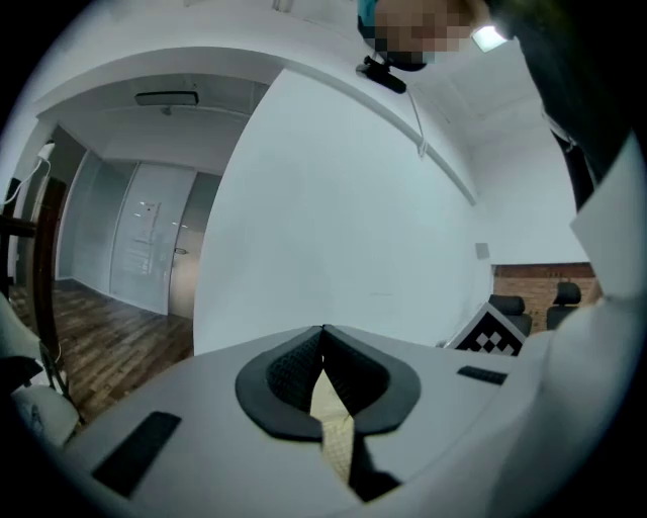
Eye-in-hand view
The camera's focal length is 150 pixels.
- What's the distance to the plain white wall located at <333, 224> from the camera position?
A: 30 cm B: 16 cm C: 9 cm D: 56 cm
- D
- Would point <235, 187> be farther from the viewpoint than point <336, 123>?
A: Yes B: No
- B
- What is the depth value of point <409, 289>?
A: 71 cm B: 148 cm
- A
